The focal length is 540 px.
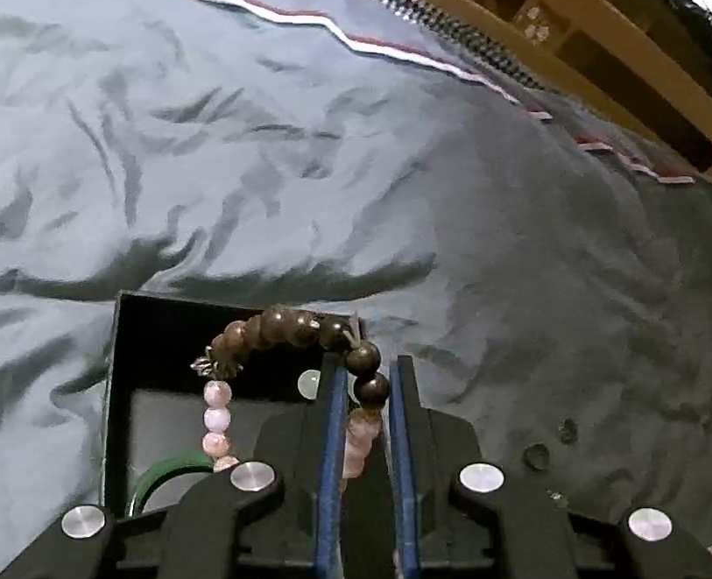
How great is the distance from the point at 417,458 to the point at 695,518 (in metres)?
0.497

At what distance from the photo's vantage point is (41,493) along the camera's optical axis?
19.5cm

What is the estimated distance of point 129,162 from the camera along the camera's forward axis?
0.303m

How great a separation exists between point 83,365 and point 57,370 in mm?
14

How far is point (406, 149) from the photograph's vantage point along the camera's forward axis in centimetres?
45.0

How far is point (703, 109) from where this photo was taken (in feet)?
2.922

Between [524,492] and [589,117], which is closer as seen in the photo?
[524,492]

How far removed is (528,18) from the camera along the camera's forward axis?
42.73 inches

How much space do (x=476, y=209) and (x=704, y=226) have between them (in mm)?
460

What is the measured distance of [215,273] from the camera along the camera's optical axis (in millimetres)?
300

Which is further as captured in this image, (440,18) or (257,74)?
(440,18)

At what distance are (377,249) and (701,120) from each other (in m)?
0.944

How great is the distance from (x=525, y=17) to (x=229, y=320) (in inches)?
46.27

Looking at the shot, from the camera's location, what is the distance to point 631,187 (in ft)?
2.016

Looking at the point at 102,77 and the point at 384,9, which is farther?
the point at 384,9

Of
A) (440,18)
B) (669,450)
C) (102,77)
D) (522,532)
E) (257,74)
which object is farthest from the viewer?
(440,18)

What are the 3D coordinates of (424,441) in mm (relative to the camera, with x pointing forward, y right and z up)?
(90, 12, -26)

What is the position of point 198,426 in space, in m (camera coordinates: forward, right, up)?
(0.261, -0.080, -0.070)

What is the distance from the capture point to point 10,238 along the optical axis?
0.788 ft

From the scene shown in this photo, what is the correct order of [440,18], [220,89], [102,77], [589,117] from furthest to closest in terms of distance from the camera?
[440,18] > [589,117] > [220,89] > [102,77]

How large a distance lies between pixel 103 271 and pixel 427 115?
351 mm

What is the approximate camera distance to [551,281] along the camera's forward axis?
0.477m

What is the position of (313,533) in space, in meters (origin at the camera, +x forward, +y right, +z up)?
(0.073, -0.006, -0.036)
